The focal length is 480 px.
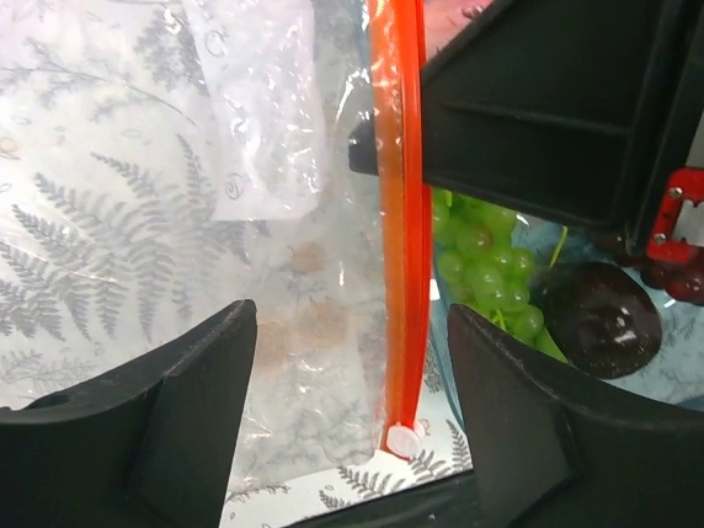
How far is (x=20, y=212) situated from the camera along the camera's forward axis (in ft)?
0.795

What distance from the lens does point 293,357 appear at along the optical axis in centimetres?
27.8

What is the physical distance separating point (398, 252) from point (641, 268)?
19.0 cm

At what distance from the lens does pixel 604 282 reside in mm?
258

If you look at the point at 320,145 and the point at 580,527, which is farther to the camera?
the point at 320,145

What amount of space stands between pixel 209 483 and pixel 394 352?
0.260 ft

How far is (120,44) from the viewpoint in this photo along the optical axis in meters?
0.242

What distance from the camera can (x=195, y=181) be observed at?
0.257m

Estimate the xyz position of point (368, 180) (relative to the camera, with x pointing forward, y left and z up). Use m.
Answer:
(0.275, -0.010, 0.048)

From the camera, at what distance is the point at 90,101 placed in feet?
0.796

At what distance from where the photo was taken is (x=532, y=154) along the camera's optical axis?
122 millimetres

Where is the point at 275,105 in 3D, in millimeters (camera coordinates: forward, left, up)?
(259, 41, 86)

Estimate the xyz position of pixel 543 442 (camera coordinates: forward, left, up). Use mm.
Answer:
(74, -30, -28)

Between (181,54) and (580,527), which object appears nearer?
(580,527)

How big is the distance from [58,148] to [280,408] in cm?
18.2

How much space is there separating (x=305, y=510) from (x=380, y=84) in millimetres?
256

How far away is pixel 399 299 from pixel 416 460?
184 mm

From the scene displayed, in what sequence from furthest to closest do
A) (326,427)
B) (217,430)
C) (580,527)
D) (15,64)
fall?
(326,427), (15,64), (217,430), (580,527)

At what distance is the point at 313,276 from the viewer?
10.83 inches

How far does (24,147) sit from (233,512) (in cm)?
22.9

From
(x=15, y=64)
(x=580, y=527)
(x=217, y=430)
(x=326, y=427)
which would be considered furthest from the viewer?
(x=326, y=427)

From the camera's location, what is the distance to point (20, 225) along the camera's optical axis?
0.243 m

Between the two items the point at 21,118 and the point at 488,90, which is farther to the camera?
the point at 21,118
